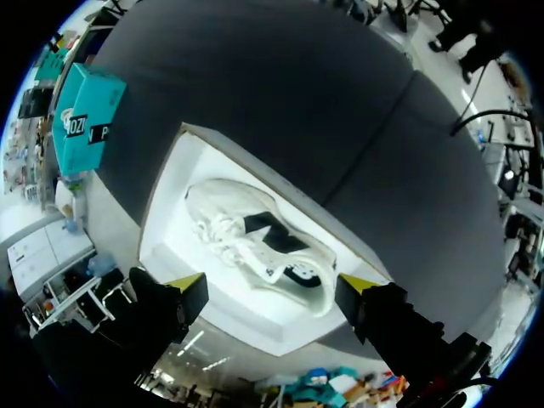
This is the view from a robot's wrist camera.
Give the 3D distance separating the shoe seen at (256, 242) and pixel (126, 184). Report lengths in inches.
15.8 inches
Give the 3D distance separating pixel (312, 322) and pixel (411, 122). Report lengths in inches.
17.2 inches
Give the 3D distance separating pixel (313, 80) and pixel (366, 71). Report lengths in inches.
4.2 inches
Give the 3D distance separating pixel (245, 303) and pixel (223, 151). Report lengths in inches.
13.4 inches
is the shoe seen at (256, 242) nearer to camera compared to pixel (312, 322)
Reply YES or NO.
YES
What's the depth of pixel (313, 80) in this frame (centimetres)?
24.3 centimetres
